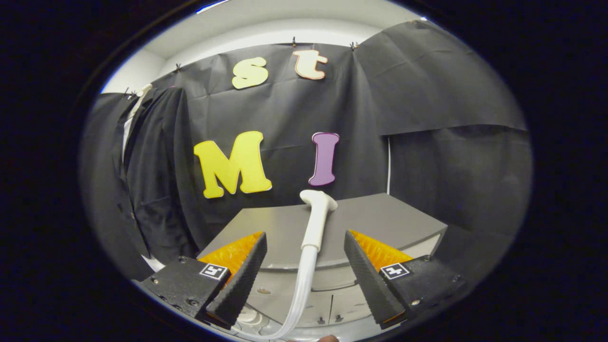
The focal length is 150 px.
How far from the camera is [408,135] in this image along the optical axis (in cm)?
56.0

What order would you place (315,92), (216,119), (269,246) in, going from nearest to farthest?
(269,246), (216,119), (315,92)

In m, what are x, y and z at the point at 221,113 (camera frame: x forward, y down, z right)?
(0.587, -0.328, -0.415)

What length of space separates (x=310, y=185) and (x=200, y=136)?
63.3 centimetres

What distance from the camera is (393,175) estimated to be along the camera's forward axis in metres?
0.707

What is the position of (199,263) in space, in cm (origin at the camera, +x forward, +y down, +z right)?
(6.1, 6.7, -7.1)

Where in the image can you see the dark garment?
(147, 175)

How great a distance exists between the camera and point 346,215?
1.290 ft

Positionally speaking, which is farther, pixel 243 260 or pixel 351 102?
pixel 351 102

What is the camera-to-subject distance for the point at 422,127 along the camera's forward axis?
0.452 metres

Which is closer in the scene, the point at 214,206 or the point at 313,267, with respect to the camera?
the point at 313,267

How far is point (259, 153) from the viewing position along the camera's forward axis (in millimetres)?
672

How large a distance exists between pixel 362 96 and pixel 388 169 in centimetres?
47.8

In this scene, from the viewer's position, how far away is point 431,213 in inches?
18.83

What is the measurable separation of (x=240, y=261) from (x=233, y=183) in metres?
0.646

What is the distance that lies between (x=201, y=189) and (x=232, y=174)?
0.197 meters

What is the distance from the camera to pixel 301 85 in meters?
0.659

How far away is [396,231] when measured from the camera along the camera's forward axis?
10.31 inches
